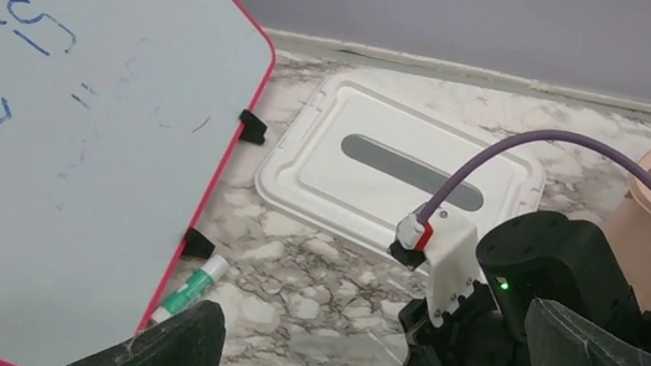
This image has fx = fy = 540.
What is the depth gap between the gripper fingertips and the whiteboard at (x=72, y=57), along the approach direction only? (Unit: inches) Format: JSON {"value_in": 12.1}
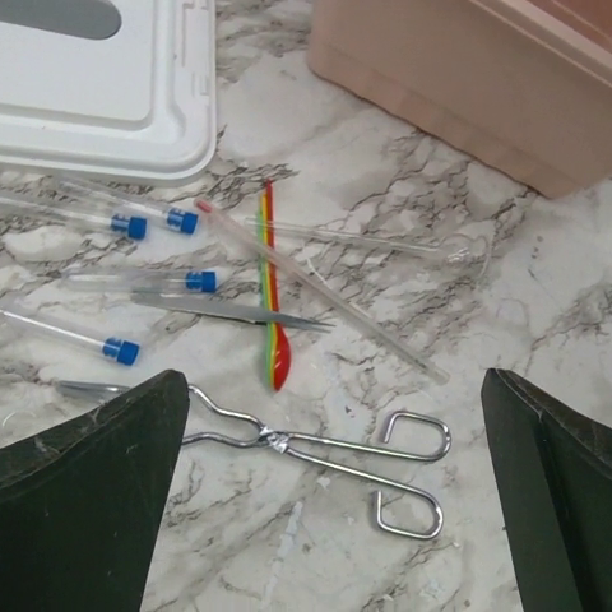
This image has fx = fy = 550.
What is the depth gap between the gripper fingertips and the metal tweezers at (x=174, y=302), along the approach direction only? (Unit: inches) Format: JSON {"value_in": 5.4}
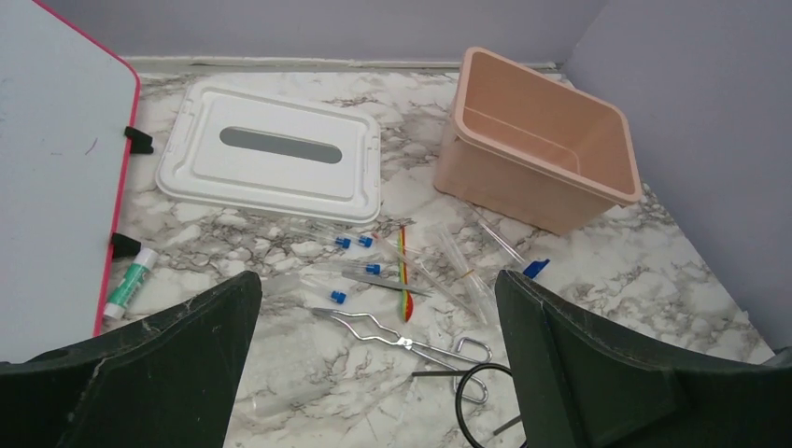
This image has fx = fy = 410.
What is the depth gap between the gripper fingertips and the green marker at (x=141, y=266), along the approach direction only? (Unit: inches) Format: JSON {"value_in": 6.7}
